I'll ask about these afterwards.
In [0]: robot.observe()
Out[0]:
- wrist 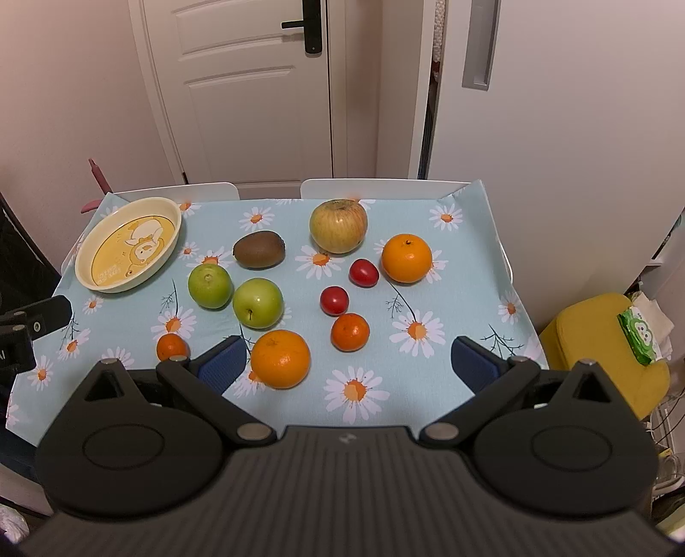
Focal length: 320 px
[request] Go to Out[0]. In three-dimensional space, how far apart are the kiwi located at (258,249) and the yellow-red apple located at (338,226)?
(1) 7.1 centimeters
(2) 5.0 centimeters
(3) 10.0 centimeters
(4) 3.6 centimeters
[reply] (3)
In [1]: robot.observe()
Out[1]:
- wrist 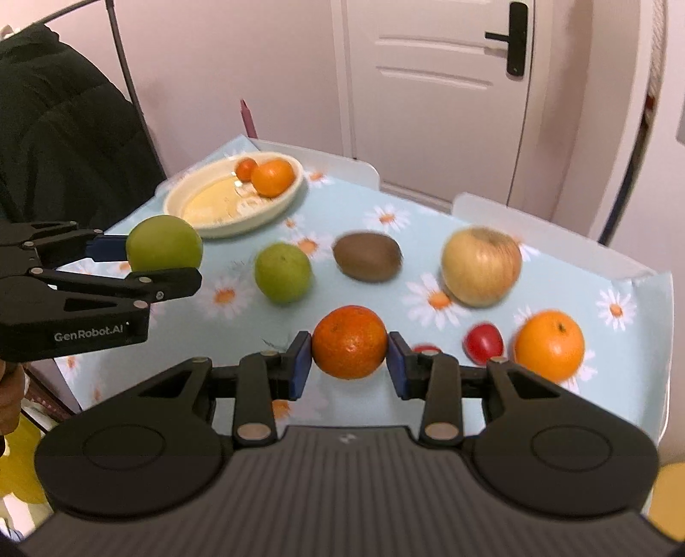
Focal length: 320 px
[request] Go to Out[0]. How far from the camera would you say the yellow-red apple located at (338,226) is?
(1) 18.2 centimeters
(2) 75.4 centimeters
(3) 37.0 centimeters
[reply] (3)
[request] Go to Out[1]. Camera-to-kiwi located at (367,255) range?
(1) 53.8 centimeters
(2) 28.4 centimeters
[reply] (2)
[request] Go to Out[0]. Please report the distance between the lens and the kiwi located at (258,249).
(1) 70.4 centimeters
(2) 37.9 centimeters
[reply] (2)
